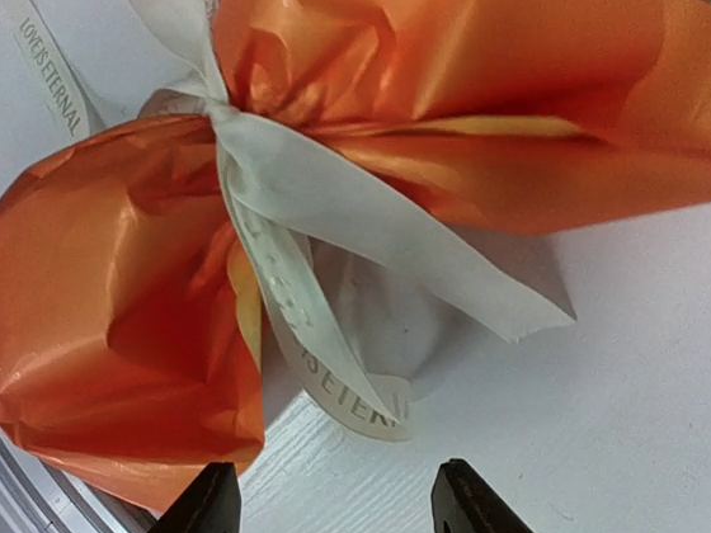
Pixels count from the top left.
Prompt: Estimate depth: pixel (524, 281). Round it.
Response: 17cm

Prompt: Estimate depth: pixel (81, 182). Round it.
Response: 10cm

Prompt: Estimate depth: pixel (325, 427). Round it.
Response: 17cm

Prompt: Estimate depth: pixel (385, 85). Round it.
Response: 9cm

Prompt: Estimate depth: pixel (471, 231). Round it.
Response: 17cm

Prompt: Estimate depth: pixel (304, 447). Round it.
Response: 17cm

